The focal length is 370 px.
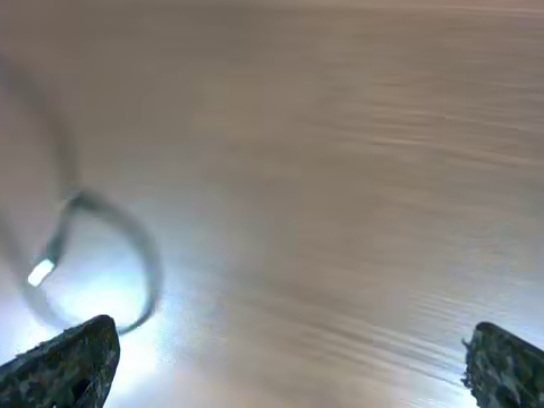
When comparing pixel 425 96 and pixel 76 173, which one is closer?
pixel 425 96

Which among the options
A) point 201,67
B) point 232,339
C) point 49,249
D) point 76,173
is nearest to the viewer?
point 201,67

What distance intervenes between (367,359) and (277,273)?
0.103 meters

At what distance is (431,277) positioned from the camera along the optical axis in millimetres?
274

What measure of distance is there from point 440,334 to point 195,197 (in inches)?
9.20

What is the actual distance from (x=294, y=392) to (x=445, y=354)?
135 millimetres

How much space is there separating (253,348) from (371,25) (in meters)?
0.286

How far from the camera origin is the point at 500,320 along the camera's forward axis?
0.854 feet

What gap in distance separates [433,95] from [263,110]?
132mm

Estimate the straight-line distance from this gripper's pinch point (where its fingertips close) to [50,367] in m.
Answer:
0.053

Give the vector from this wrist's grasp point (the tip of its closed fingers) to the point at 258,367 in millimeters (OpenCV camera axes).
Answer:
(-18, 114, 240)

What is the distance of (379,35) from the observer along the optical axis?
26.6 centimetres

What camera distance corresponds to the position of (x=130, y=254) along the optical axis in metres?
0.367

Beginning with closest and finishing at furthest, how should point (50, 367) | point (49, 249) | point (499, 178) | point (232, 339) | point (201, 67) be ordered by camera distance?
point (50, 367) < point (499, 178) < point (201, 67) < point (232, 339) < point (49, 249)

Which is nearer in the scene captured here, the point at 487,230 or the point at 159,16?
the point at 487,230

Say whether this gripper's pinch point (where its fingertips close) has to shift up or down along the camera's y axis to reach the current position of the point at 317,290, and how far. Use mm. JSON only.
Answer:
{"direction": "down", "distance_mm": 38}

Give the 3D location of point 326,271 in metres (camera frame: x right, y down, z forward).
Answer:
(0.046, 0.056, 0.302)

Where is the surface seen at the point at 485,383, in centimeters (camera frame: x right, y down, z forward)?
(5.1, 4.3, 8.4)

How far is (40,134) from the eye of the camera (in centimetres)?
38.9

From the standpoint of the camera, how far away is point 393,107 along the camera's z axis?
0.883 ft

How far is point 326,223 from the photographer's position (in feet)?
0.975

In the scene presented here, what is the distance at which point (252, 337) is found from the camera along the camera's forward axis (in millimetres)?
333

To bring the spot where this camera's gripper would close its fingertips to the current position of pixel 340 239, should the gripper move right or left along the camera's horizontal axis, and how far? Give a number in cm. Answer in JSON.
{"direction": "right", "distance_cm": 4.9}

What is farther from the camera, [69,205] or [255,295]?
[69,205]

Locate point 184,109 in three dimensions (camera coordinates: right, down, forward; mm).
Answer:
(-77, -83, 329)

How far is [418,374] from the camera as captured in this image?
0.286m

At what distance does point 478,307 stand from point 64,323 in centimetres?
40.8
